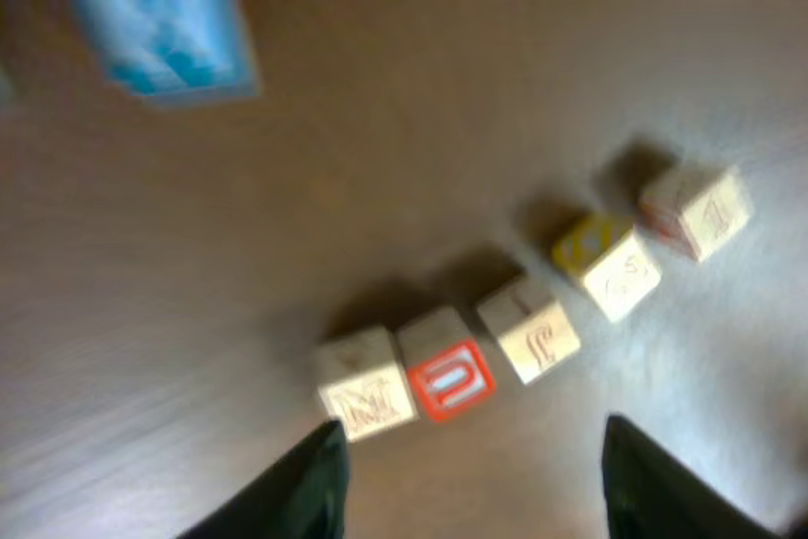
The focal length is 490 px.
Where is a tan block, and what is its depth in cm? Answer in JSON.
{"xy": [695, 202], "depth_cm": 20.1}
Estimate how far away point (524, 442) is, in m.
0.26
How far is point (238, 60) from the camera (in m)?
0.14
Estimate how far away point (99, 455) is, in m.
0.19
